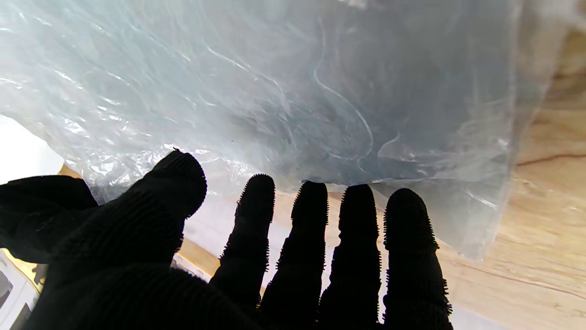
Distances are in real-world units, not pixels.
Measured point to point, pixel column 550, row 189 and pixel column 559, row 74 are 4.6 cm apart.
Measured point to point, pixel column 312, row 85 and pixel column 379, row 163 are 4.5 cm apart.
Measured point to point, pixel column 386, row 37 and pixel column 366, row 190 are 7.4 cm apart.
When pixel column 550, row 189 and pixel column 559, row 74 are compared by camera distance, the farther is pixel column 550, row 189.
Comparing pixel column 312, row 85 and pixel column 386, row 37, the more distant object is pixel column 312, row 85.
